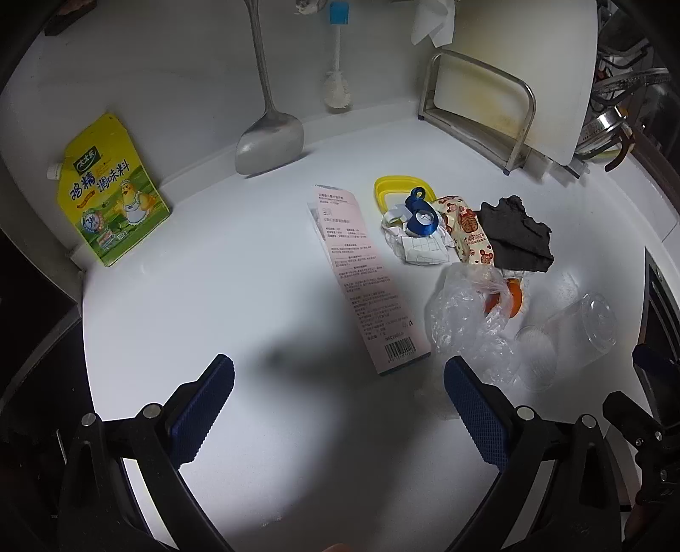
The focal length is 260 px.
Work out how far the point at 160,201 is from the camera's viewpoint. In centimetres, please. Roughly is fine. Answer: The point at 160,201 sits about 27 centimetres away.
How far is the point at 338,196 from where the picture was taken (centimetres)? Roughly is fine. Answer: Close to 26 centimetres.
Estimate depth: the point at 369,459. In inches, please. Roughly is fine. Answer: About 6 inches from the camera.
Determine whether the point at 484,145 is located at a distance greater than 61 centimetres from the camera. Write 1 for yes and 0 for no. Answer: 0
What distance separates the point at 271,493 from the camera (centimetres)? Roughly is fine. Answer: 15 centimetres.
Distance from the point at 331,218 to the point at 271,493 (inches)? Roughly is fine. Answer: About 10 inches.
